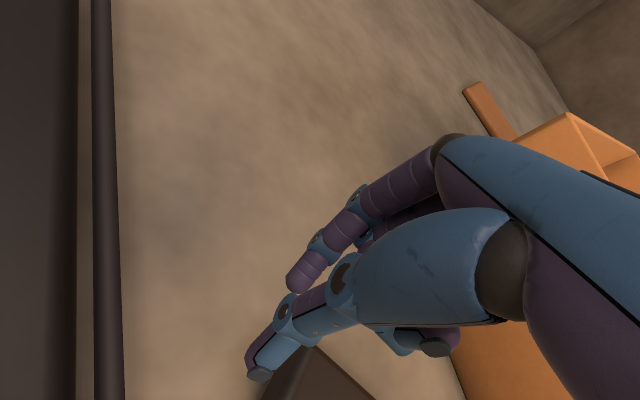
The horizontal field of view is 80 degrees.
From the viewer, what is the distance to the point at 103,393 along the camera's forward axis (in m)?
0.178

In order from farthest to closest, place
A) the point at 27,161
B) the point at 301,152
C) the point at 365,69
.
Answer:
1. the point at 365,69
2. the point at 301,152
3. the point at 27,161

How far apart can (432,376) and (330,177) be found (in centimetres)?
24.5

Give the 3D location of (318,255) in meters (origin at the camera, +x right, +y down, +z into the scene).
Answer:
(-0.001, 0.028, 0.188)

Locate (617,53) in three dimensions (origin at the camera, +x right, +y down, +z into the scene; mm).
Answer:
(1414, -696, 1802)

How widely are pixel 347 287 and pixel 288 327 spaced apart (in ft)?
0.135

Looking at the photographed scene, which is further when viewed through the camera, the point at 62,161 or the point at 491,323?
the point at 62,161

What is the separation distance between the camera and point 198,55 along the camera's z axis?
1.274 ft

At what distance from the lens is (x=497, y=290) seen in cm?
8.0

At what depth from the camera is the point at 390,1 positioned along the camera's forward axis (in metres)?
0.856

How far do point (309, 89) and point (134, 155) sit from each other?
0.260 metres

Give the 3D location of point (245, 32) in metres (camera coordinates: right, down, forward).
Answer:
(-0.090, -0.202, 0.456)

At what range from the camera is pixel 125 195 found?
0.911 ft

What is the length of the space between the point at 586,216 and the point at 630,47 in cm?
231.0

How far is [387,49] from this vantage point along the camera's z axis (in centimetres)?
72.3

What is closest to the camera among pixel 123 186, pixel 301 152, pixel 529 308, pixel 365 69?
pixel 529 308

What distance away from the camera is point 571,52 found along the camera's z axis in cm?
193.4

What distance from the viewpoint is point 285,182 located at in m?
0.391

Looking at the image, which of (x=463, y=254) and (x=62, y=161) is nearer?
(x=463, y=254)

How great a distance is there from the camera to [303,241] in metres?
0.372

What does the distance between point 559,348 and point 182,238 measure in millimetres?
270

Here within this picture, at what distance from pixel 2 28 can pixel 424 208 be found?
27.7cm

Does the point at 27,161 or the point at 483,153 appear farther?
the point at 27,161
